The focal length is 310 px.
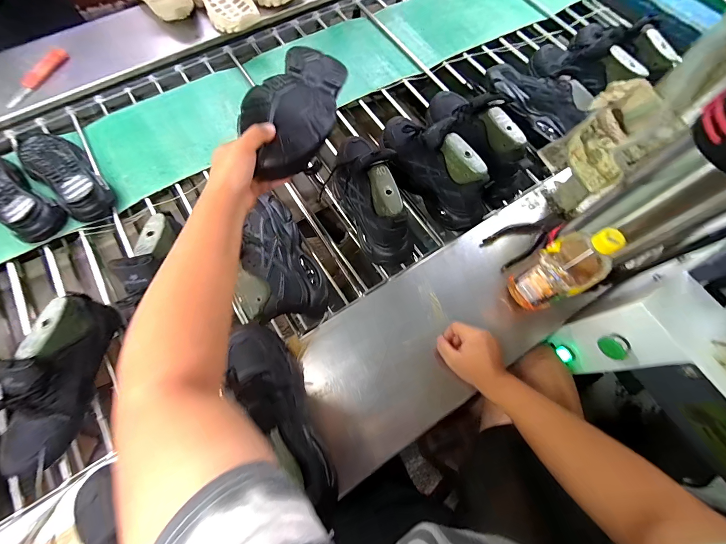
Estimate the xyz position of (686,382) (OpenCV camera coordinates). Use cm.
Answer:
(44.3, 15.2, 42.1)

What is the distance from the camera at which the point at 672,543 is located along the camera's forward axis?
31.3 cm

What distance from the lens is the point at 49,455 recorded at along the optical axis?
1.589 feet

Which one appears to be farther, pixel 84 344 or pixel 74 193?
pixel 74 193

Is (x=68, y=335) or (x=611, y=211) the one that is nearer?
(x=611, y=211)

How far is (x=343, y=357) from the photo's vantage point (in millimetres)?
533

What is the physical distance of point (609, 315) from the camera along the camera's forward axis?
49.2cm

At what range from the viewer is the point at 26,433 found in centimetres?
48.2

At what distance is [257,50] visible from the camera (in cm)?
90.6

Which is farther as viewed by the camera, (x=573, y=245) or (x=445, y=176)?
(x=445, y=176)

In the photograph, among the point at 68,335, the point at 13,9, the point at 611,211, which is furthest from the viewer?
the point at 13,9

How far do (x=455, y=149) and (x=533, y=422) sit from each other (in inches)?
18.13

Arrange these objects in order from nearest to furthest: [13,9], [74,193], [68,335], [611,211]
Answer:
[611,211]
[68,335]
[74,193]
[13,9]

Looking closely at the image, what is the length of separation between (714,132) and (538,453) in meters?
0.43

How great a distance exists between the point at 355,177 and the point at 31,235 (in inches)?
26.97

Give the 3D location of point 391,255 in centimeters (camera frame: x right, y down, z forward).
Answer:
(5.5, -3.3, 60.1)

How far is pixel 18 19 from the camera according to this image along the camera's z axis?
0.94m

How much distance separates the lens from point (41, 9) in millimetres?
996

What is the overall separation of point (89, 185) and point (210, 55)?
0.51m

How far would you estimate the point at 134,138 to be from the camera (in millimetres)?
777

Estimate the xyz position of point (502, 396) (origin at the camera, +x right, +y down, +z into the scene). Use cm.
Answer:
(20.3, 18.1, 44.8)

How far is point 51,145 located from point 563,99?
3.969 ft

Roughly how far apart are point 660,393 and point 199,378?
0.62 m
